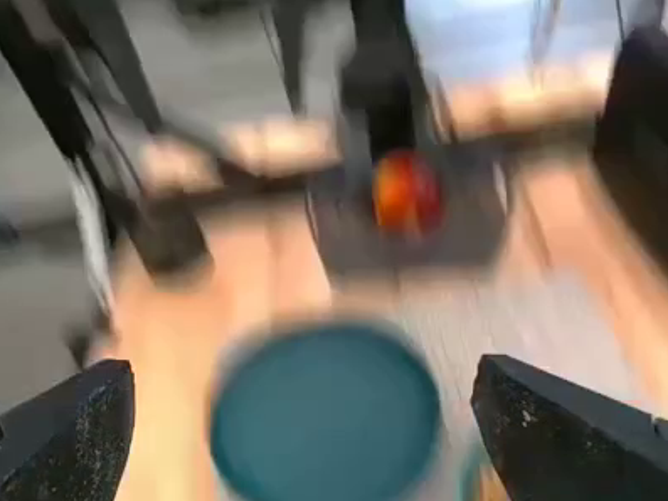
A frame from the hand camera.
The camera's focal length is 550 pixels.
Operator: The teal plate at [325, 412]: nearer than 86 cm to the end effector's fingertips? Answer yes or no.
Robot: yes
